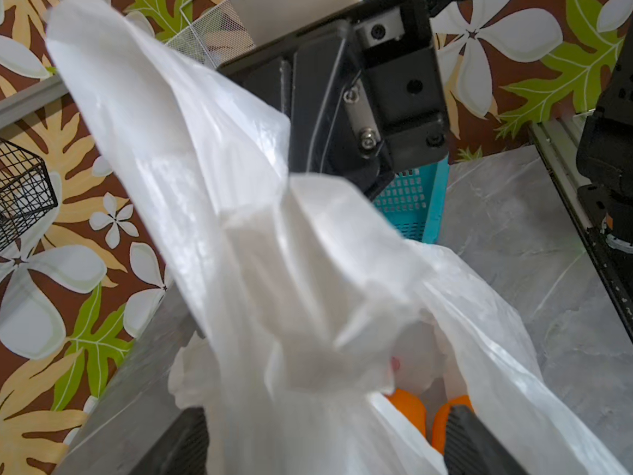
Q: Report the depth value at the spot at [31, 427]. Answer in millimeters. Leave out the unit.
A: 540
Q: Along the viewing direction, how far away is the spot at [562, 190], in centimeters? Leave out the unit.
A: 51
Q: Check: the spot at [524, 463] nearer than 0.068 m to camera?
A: No
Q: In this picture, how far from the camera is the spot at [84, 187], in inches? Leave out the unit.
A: 26
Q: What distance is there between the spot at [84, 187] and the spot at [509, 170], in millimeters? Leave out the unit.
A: 736
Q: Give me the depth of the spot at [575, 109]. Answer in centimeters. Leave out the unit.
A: 62
